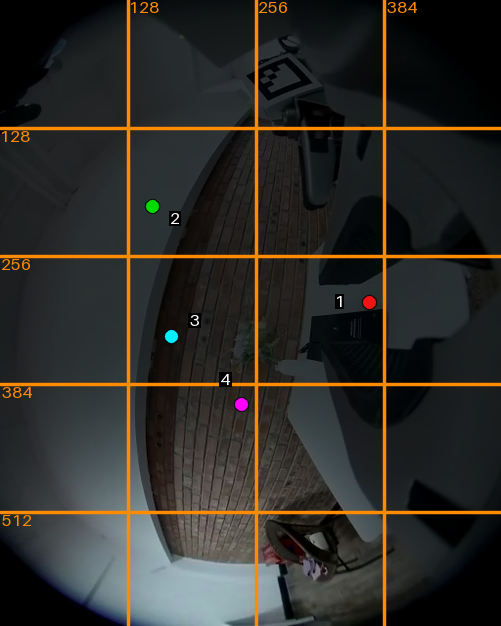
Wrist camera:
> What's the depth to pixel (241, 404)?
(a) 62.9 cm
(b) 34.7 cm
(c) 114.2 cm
a
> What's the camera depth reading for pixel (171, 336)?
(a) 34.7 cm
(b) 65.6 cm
b
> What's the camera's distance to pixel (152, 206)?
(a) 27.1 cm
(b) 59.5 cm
b
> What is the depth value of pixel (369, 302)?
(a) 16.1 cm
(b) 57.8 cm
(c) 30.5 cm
c
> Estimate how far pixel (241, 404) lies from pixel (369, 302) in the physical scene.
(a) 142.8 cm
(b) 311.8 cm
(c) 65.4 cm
c
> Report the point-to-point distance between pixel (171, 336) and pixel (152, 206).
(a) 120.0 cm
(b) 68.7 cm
b
